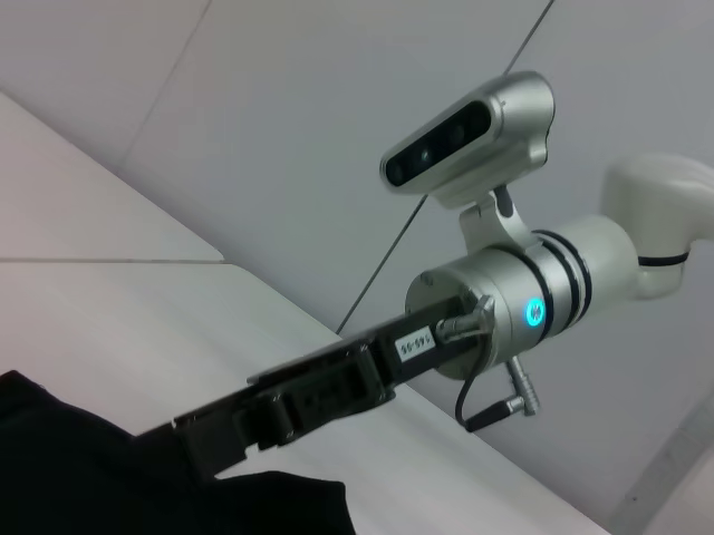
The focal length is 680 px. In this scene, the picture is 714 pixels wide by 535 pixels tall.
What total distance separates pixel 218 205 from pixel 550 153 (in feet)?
1.43

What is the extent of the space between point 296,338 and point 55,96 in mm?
528

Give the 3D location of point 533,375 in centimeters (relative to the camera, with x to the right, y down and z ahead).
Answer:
(22.5, 12.7, 83.5)

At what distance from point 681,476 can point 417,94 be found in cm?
55.4

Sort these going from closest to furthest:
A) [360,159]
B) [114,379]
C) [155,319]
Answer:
1. [114,379]
2. [155,319]
3. [360,159]

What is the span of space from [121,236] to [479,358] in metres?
0.48

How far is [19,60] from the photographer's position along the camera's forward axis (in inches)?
38.57

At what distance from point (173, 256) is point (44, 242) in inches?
7.30

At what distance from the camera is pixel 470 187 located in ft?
1.27

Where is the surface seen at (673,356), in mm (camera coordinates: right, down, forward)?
(376, 98, 798)

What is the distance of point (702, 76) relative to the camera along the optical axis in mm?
769

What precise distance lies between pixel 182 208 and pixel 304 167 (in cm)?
18.4

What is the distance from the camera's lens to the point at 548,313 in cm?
37.9

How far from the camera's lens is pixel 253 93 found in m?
0.91

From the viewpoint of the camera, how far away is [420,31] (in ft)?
2.77

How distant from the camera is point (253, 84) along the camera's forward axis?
90.5 cm

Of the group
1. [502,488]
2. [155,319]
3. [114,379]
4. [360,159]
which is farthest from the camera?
[360,159]

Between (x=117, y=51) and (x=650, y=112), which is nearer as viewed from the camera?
(x=650, y=112)

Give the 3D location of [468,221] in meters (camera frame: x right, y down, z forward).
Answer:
(0.073, -0.031, 0.419)

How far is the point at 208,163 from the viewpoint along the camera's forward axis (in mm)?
927

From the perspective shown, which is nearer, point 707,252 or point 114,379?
point 114,379

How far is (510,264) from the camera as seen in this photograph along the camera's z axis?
379 millimetres
